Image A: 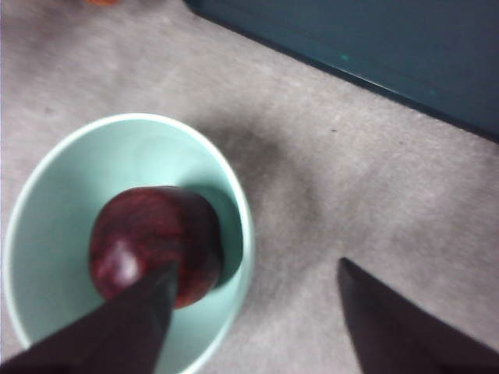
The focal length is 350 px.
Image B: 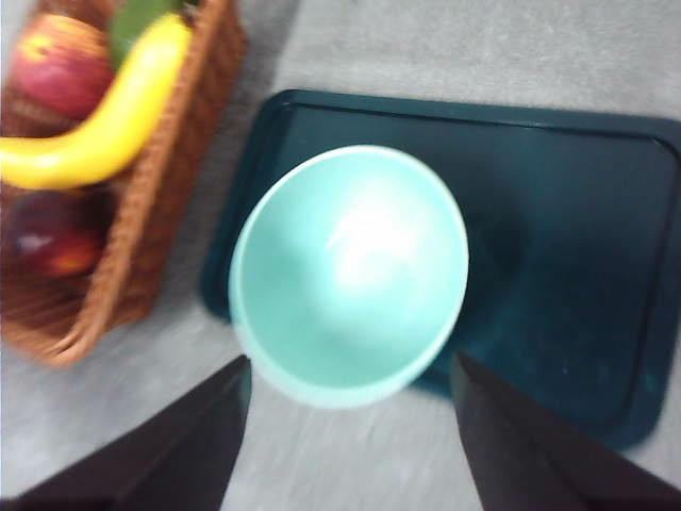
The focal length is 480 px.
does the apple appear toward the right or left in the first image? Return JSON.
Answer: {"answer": "left"}
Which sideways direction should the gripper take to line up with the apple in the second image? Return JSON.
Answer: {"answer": "left"}
